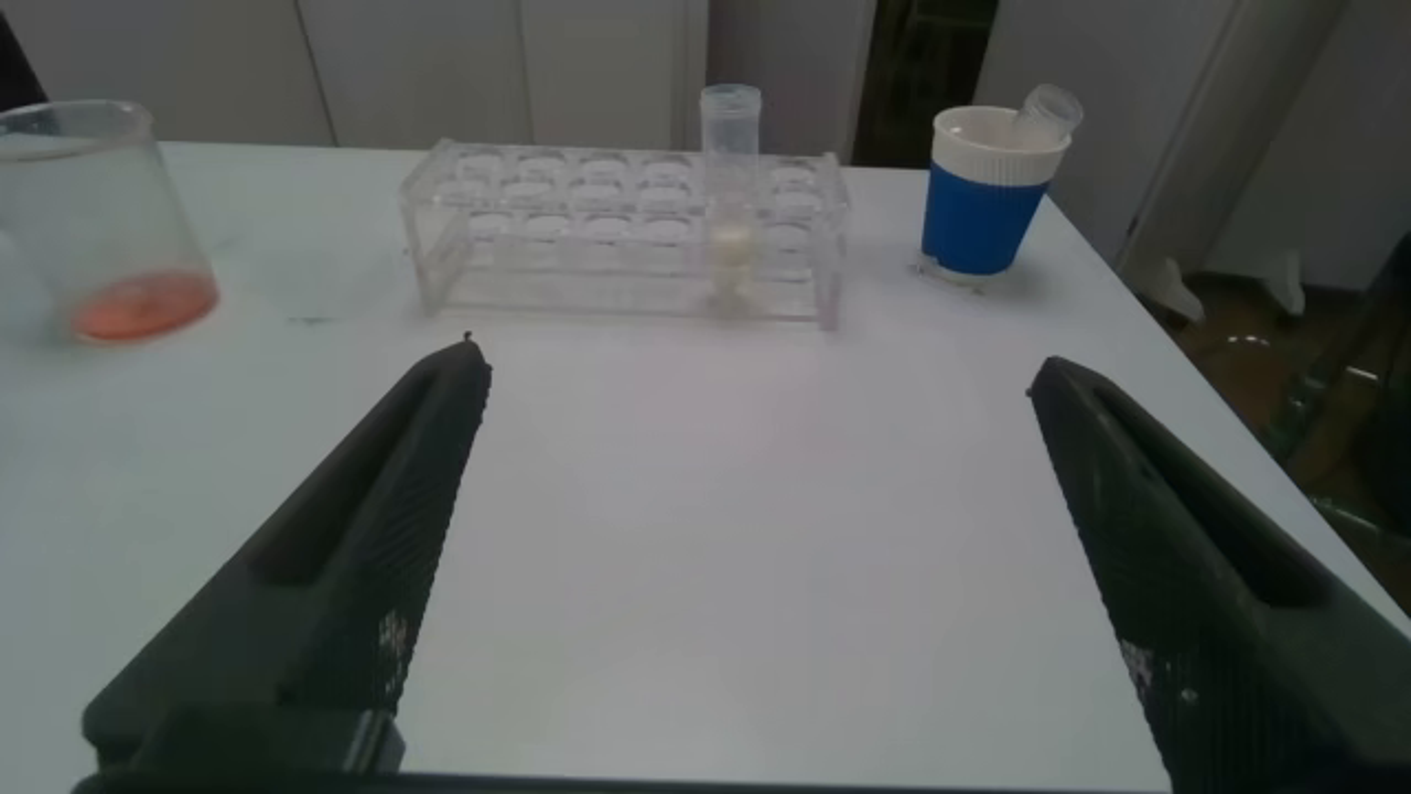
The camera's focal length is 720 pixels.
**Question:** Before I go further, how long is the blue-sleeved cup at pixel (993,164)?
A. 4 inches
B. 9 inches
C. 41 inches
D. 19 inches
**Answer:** A.

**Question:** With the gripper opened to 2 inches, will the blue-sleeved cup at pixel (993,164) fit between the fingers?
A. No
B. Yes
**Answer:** A.

